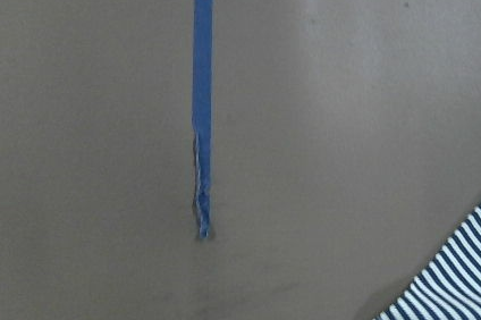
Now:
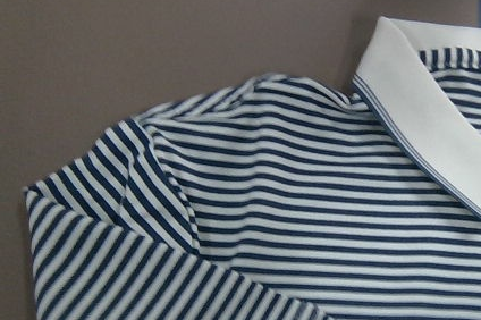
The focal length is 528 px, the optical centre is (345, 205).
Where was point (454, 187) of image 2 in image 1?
out of view
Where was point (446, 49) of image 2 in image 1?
out of view
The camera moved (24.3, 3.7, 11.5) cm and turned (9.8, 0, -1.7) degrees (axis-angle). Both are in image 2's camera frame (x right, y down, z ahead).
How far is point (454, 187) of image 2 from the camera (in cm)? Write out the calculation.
Same point in image 1: out of view, so can't triangulate
Depth ≈ 26.1 cm
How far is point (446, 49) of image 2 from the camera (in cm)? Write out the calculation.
Same point in image 1: out of view, so can't triangulate
Depth ≈ 28.5 cm
